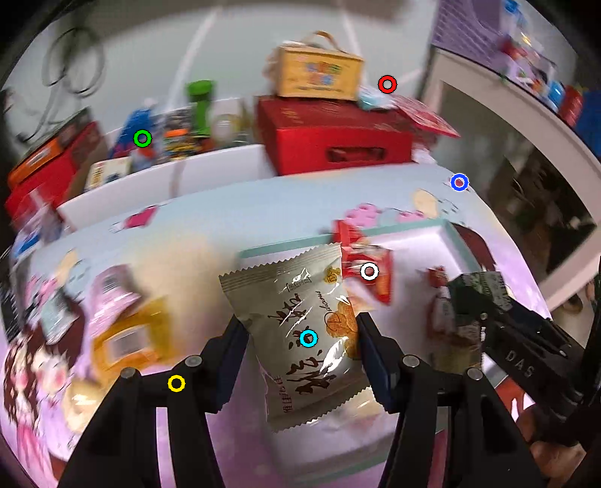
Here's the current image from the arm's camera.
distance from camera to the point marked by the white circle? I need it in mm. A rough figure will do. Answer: Estimated at 217mm.
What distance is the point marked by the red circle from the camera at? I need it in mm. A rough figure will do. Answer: It's 550mm away.
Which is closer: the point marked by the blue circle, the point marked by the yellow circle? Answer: Looks like the point marked by the yellow circle.
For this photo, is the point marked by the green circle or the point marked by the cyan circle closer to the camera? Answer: The point marked by the cyan circle is nearer the lens.
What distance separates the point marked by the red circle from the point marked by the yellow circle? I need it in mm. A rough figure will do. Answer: The distance is about 844mm.
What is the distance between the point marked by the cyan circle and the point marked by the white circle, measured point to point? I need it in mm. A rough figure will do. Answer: That's roughly 137mm.
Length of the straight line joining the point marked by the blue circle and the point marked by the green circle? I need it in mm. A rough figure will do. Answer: About 746mm, straight-line.
